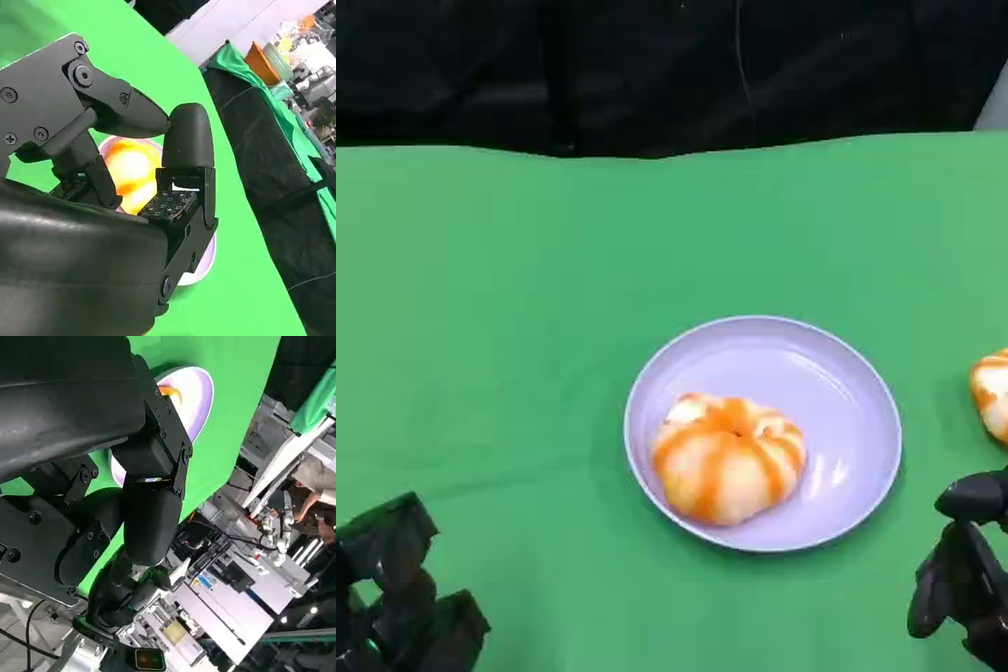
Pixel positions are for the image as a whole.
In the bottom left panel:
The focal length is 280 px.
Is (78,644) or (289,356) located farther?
(289,356)

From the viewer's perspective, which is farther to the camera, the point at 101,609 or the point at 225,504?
the point at 225,504

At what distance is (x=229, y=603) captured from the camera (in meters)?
2.841

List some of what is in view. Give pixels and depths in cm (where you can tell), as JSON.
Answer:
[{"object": "person", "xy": [325, 493]}, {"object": "plate", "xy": [200, 395], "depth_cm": 41.6}]

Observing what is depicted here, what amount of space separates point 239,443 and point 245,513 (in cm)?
198.0

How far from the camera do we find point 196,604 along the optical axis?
2.883 meters

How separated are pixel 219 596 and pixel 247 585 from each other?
0.308 meters

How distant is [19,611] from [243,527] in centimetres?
195.7

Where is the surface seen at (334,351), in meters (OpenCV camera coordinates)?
(0.456, -0.421, 0.781)

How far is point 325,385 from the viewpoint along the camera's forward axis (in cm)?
84.9

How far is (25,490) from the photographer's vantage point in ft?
0.938

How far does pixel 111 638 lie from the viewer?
378mm

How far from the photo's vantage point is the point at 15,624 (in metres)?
1.975

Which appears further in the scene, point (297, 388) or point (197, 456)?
point (297, 388)

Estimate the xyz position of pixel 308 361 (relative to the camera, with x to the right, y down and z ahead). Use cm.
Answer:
(41.5, -42.7, 83.8)

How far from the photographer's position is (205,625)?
282.6cm

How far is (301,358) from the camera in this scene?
84.5 cm

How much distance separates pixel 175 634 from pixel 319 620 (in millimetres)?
3560
